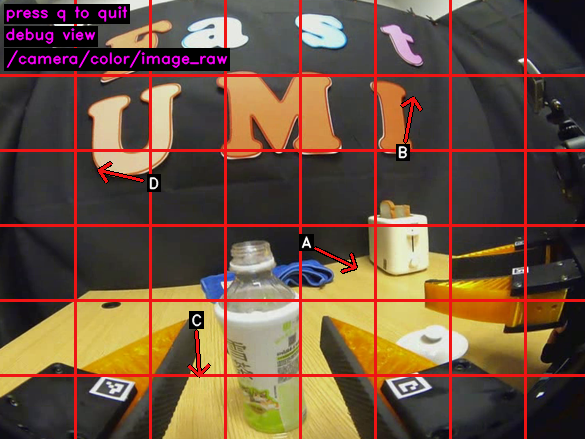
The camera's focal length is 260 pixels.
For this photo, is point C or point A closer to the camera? point C
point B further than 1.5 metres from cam no
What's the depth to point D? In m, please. 0.539
